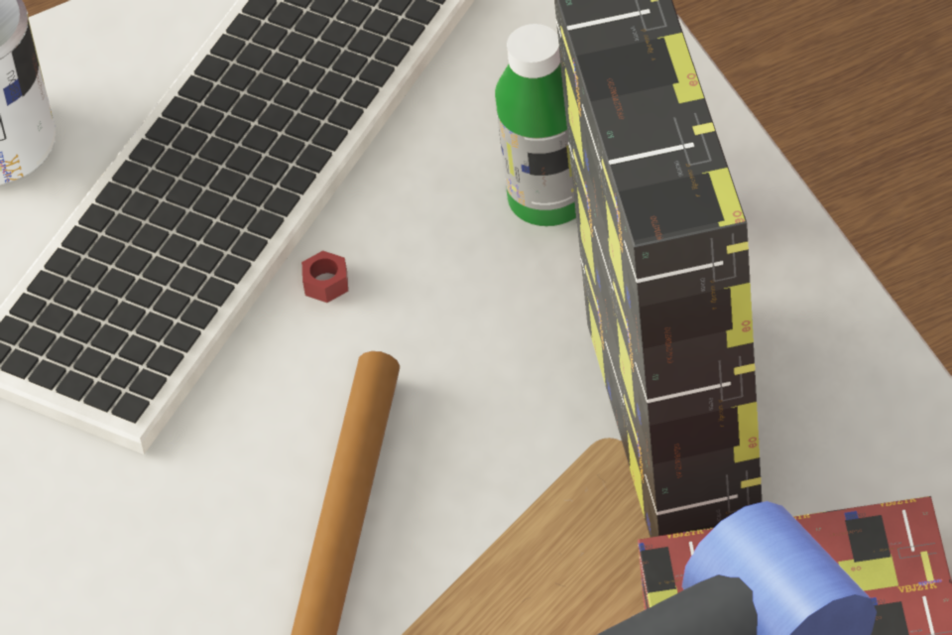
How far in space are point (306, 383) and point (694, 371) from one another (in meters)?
0.322

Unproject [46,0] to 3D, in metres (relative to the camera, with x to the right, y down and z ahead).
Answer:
(-0.395, -0.291, 3.824)

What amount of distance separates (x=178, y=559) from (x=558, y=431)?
0.746 feet

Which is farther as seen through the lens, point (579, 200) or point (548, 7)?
point (548, 7)

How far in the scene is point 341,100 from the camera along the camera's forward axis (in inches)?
99.01

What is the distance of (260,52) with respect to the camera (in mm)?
2542

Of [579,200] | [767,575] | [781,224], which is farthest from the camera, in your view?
[781,224]

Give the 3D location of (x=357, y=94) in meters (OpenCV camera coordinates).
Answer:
(-0.072, -0.135, 2.513)

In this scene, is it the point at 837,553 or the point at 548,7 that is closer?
the point at 837,553

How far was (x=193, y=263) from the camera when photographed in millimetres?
2438

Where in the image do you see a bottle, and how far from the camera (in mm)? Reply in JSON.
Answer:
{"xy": [535, 129], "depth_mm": 2390}

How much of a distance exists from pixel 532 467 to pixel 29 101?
0.390 m

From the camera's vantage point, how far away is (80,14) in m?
2.600

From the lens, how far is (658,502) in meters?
2.230

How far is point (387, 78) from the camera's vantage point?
2521 millimetres

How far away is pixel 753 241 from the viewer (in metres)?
2.434

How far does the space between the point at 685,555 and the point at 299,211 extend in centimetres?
38.2

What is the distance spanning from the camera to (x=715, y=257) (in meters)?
2.087
